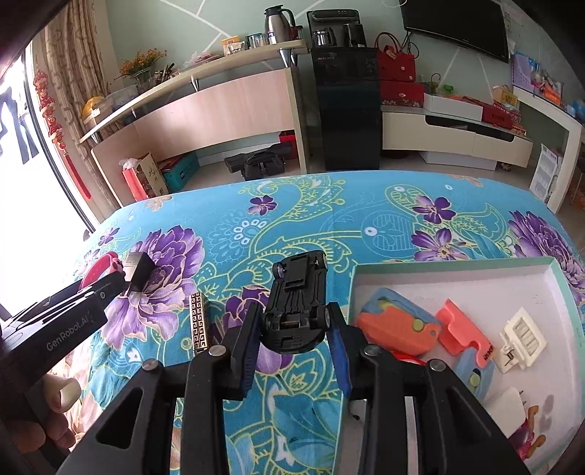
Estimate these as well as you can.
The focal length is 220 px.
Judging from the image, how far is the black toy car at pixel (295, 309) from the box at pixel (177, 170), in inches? 63.0
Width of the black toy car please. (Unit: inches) 1.3
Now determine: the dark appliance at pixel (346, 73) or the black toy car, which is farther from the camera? dark appliance
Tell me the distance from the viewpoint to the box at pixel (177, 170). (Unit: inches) 53.7
